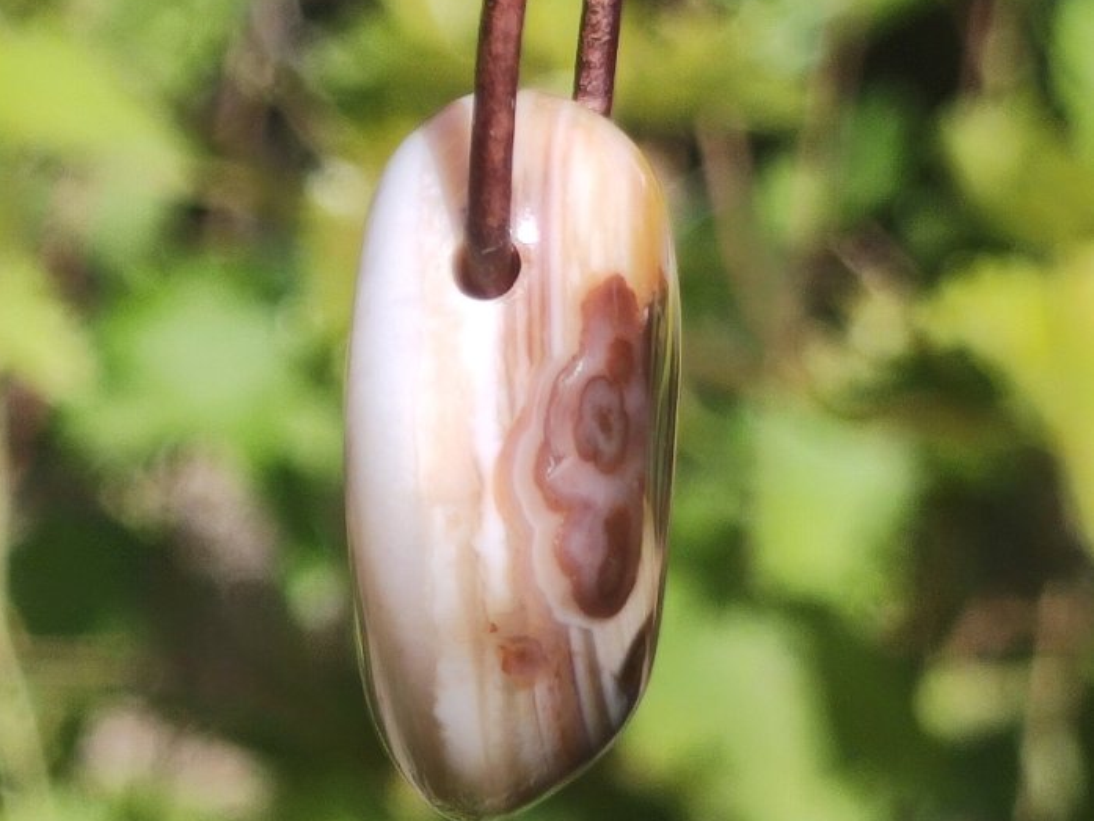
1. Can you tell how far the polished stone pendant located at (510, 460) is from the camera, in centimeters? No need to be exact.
12
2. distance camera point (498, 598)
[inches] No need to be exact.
5
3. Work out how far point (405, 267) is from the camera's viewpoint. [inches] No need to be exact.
5
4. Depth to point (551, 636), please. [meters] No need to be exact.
0.12
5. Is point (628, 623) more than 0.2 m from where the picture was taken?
no
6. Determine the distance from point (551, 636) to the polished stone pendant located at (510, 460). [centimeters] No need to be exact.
1
